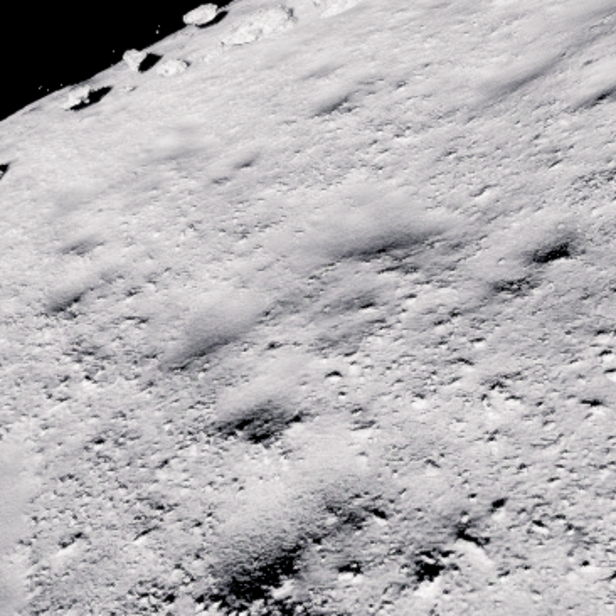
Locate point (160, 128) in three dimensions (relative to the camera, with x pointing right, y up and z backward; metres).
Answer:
(-2.35, 2.82, -8.51)

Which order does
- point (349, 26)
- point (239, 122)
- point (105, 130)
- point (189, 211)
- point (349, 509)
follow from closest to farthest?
point (349, 509)
point (189, 211)
point (239, 122)
point (349, 26)
point (105, 130)

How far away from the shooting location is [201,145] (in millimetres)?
7615

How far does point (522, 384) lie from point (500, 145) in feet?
9.36

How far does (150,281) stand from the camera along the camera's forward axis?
18.4 ft

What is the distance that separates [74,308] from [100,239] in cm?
125

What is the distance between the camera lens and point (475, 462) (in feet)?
9.06

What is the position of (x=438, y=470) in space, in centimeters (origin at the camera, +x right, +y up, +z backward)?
(67, -85, -281)

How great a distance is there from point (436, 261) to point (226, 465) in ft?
7.14

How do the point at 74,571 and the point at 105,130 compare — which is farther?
the point at 105,130

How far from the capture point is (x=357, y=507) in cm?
281

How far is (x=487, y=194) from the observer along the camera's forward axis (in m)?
4.63

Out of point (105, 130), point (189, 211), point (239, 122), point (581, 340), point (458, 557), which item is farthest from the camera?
point (105, 130)

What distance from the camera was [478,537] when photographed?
247 cm

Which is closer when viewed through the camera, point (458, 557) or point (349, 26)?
point (458, 557)

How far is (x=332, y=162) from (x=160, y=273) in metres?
2.31

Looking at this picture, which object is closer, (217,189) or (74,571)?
(74,571)

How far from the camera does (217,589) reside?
9.02 ft

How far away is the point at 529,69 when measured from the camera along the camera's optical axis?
19.4 feet

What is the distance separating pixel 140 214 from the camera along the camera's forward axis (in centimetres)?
673

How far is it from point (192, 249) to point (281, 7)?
6317mm

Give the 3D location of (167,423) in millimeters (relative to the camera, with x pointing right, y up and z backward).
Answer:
(-1059, -866, -3946)

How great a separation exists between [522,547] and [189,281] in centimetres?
395
